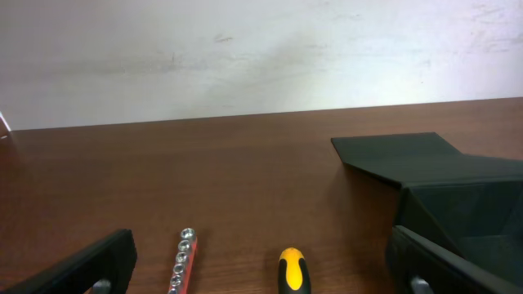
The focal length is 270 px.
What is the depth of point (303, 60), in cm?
56.0
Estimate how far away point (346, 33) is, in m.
0.541
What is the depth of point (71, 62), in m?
0.524
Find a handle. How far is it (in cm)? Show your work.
Location: (292, 273)
Opposite edges: (279, 270), (307, 270)
Span in the image = 307 - 279 = 28 px
Physical span: about 2.6 cm
Distance from the camera = focal length * physical span / span in the image = 270 * 2.6 / 28 = 25.1 cm
